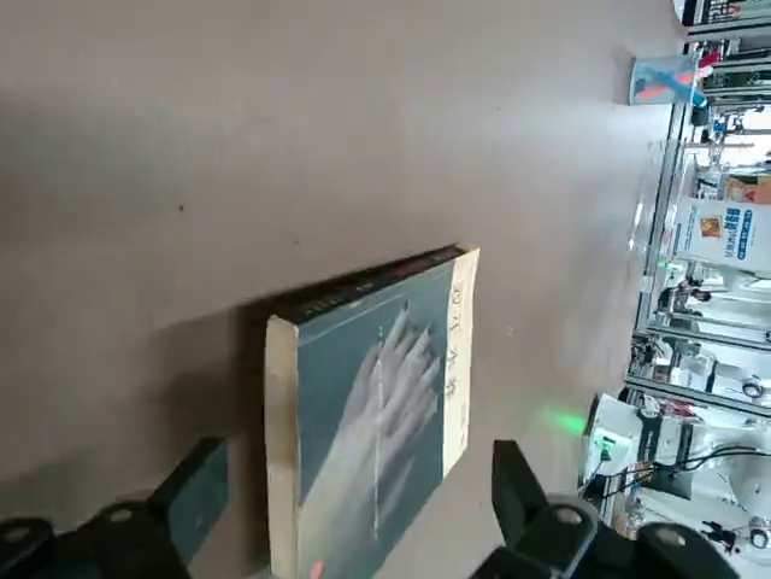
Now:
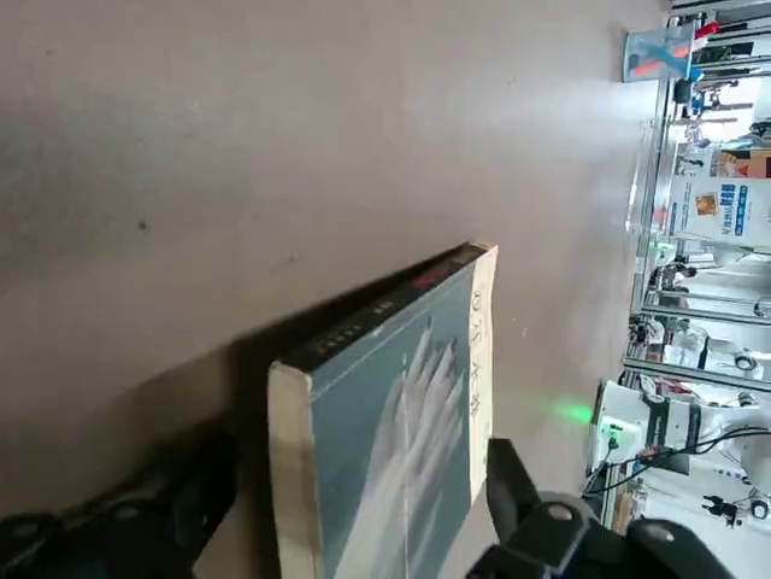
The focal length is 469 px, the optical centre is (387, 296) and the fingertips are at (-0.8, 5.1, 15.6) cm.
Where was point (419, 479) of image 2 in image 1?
[391, 439]
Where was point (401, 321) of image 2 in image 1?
[379, 299]
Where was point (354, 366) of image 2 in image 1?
[335, 327]
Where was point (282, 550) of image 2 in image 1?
[269, 465]
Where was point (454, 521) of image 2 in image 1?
[424, 488]
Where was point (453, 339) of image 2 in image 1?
[430, 324]
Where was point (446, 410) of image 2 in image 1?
[420, 385]
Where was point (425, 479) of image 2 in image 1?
[397, 441]
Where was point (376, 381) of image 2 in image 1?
[353, 344]
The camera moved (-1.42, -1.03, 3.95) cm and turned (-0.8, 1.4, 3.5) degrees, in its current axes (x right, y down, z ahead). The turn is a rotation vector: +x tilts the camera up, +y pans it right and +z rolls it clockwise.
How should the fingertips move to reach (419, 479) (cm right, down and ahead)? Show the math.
In image 1: (391, 439)
Lens distortion: small
Without the rotation = (391, 439) rotated by (0.8, -1.4, -3.5) degrees = (388, 432)
Parallax in y = 432 − 479 = -47 px
Pixels from centre = 432 − 296 = 136 px
Depth = (focal length × move down − pixels from centre × move ahead) ÷ parallax = (469 × (-1.03) − 136 × 3.95) ÷ (-47) = (-483.07 − 537.2) ÷ (-47) = -1020.27 ÷ (-47) = 21.7 cm
Right of the camera = (x − centre x) × depth ÷ focal length = (419 − 387) × 21.7 ÷ 469 = 1.5 cm
Down from the camera = (y − centre y) × depth ÷ focal length = (479 − 296) × 21.7 ÷ 469 = 8.5 cm
From the fingertips = (right, down, depth) − fingertips = (1.5, 8.5, 21.7) − (-0.8, 5.1, 15.6) = (2.3, 3.4, 6.1) cm
Between the fingers? no
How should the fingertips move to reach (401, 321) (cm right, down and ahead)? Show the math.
In image 1: (379, 299)
Lens distortion: small
Without the rotation = (379, 299) rotated by (0.8, -1.4, -3.5) degrees = (368, 293)
Parallax in x = 368 − 401 = -33 px
Pixels from centre = 368 − 387 = -19 px
Depth = (focal length × move right − pixels from centre × move ahead) ÷ parallax = (469 × (-1.42) − (-19) × 3.95) ÷ (-33) = (-665.98 − (-75.05)) ÷ (-33) = -590.93 ÷ (-33) = 17.9 cm
Right of the camera = (x − centre x) × depth ÷ focal length = (401 − 387) × 17.9 ÷ 469 = 0.5 cm
Down from the camera = (y − centre y) × depth ÷ focal length = (321 − 296) × 17.9 ÷ 469 = 1.0 cm
From the fingertips = (right, down, depth) − fingertips = (0.5, 1.0, 17.9) − (-0.8, 5.1, 15.6) = (1.3, -4.1, 2.3) cm
Between the fingers? no
